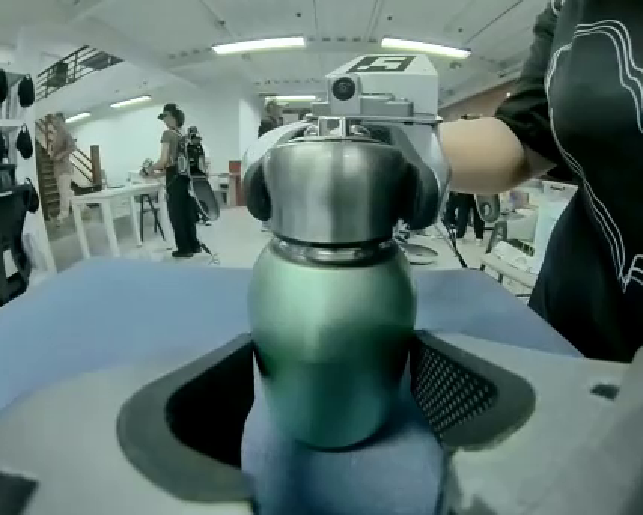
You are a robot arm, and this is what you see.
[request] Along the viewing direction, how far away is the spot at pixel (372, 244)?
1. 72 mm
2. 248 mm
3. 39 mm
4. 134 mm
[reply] 1
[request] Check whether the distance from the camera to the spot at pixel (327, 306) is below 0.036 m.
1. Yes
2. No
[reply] 2
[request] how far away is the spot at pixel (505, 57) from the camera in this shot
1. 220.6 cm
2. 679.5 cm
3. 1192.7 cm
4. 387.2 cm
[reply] 1
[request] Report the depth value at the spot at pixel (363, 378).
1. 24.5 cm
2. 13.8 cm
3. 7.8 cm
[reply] 3
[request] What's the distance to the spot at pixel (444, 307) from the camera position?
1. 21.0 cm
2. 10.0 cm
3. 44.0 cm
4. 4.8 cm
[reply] 1
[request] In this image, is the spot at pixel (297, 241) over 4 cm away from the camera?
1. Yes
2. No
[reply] 1
